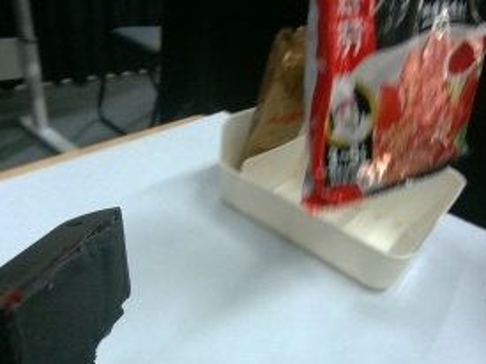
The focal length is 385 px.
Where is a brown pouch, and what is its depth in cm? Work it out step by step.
Pixel: (281, 91)
Endpoints: (268, 151), (303, 27)
Apparent size = sqrt((303 - 268)^2 + (151 - 27)^2) = 129 px
True size: about 13.0 cm
Depth = focal length * true size / apparent size = 385 * 13.0 / 129 = 38.8 cm
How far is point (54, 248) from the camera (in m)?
0.067
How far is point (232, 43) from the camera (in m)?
1.355
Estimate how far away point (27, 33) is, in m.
1.436
